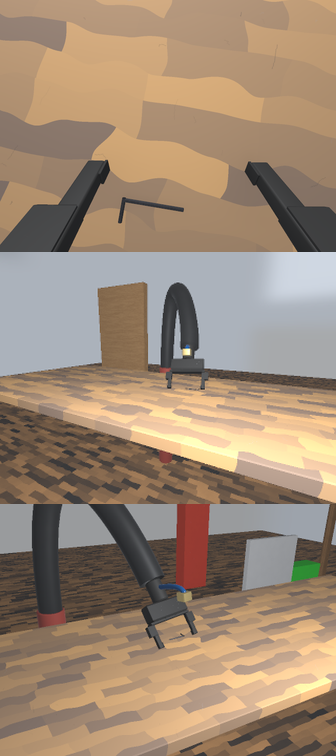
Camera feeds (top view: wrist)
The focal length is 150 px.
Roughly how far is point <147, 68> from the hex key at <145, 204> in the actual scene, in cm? The distance is about 12.1 cm.
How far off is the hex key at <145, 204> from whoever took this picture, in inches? That's 4.7 in.
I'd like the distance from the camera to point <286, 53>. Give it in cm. The depth is 13.7 cm.
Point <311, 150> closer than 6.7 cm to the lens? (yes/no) no
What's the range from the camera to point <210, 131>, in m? 0.129 m, roughly.
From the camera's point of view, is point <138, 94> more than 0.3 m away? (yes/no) no
